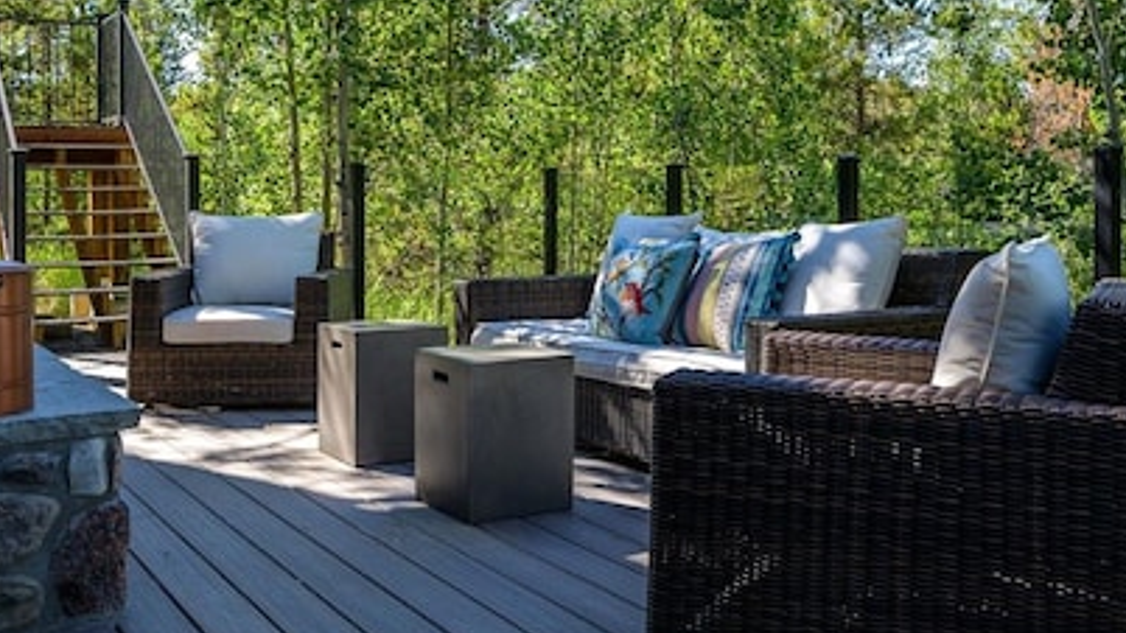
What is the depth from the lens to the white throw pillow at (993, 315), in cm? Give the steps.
Edge pixels: (1018, 241), (1018, 393)
Real span across the line of sight ≈ 29.2 cm
Apparent span = 393 - 241 = 152 px
Focal length ≈ 1250 px
Distance = focal length × real span / apparent span = 1250 × 29.2 / 152 = 240.1 cm
